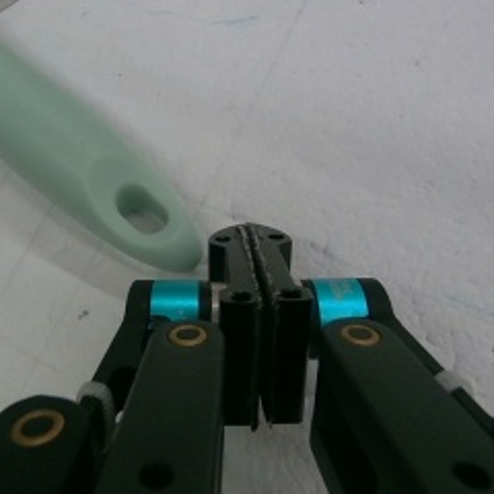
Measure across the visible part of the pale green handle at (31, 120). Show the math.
Real span ~ 2.6 cm
Edge pixels: (1, 155), (61, 87)
Apparent span = sqrt((61 - 1)**2 + (155 - 87)**2) = 91 px
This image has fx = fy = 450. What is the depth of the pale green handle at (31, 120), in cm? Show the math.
Depth = focal length * real span / apparent span = 450 * 2.6 / 91 = 12.9 cm
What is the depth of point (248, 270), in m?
0.073
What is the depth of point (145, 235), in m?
0.107
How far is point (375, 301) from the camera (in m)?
0.066
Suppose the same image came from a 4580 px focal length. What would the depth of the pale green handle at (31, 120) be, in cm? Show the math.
Depth = focal length * real span / apparent span = 4580 * 2.6 / 91 = 130.9 cm
